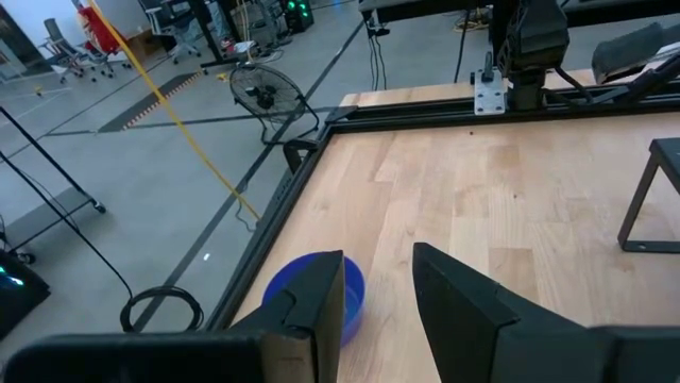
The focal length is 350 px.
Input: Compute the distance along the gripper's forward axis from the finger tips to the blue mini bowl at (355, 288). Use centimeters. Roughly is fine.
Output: 25 cm.
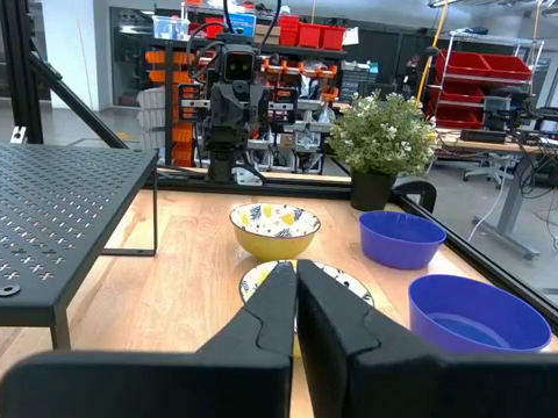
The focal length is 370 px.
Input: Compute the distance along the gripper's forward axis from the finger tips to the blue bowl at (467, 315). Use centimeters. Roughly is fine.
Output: 24 cm.
